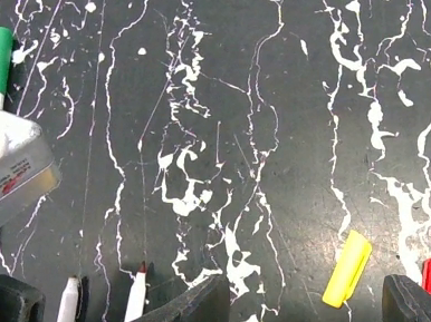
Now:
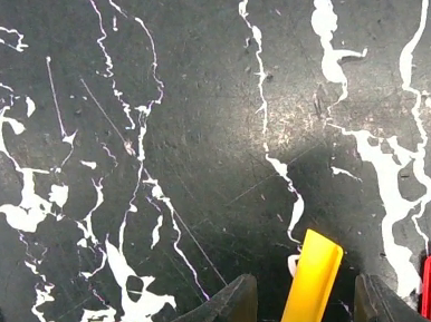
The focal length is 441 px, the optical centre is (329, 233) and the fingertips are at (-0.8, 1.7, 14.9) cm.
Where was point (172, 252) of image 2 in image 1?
[264, 238]
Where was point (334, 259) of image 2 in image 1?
[365, 252]
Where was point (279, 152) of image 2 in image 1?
[339, 185]
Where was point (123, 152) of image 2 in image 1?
[248, 175]
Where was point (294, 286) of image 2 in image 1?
[337, 268]
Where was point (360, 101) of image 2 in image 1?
[391, 161]
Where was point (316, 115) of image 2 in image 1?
[364, 166]
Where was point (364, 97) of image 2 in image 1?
[394, 158]
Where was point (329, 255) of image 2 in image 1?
[362, 249]
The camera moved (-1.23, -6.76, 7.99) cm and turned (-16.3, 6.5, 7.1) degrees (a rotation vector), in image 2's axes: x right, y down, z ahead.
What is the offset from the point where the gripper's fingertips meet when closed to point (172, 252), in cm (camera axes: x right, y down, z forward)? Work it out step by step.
In image 1: (264, 238)
Lens distortion: small
Without the rotation = (264, 238) rotated by (16.3, -6.5, -7.1) degrees = (201, 120)
Parallax in y = 120 - 252 = -132 px
Pixels from centre = 120 - 233 = -113 px
Depth = (focal length * move down - pixels from centre * move ahead) / parallax = (441 * (-6.76) - (-113) * 7.99) / (-132) = (-2981.16 - (-902.87)) / (-132) = -2078.29 / (-132) = 15.7 cm
Right of the camera = (x - centre x) * depth / focal length = (172 - 329) * 15.7 / 441 = -5.6 cm
Down from the camera = (y - centre y) * depth / focal length = (252 - 233) * 15.7 / 441 = 0.7 cm
Offset = (right, down, depth) - fingertips = (-5.6, 0.7, 15.7) - (-0.8, 1.7, 14.9) = (-4.8, -1.0, 0.8) cm
Would closing now pinch that exact spot? maybe
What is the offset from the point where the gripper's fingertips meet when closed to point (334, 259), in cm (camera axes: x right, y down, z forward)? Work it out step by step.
In image 1: (365, 252)
Lens distortion: small
Without the rotation = (365, 252) rotated by (16.3, -6.5, -7.1) degrees = (309, 123)
Parallax in y = 123 - 259 = -136 px
Pixels from centre = 123 - 233 = -110 px
Depth = (focal length * move down - pixels from centre * move ahead) / parallax = (441 * (-6.76) - (-110) * 7.99) / (-136) = (-2981.16 - (-878.9)) / (-136) = -2102.26 / (-136) = 15.5 cm
Right of the camera = (x - centre x) * depth / focal length = (334 - 329) * 15.5 / 441 = 0.2 cm
Down from the camera = (y - centre y) * depth / focal length = (259 - 233) * 15.5 / 441 = 0.9 cm
Offset = (right, down, depth) - fingertips = (0.2, 0.9, 15.5) - (-0.8, 1.7, 14.9) = (1.0, -0.8, 0.6) cm
Would closing now pinch that exact spot? maybe
